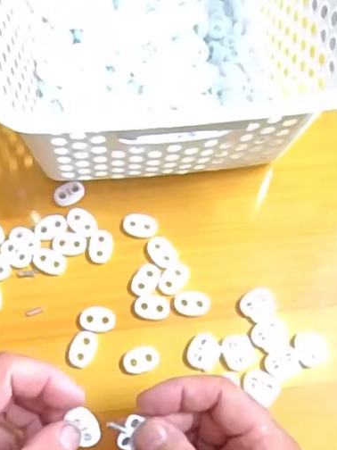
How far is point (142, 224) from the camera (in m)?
0.372
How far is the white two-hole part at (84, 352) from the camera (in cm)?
34.6
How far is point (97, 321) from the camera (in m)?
0.351
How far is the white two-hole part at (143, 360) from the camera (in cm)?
34.5
